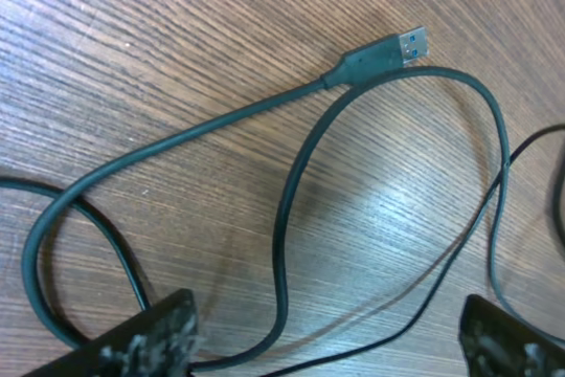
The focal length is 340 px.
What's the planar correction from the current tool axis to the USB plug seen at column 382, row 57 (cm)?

2.2 right, 5.9 up

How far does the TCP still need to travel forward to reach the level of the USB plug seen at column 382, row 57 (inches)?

3.5

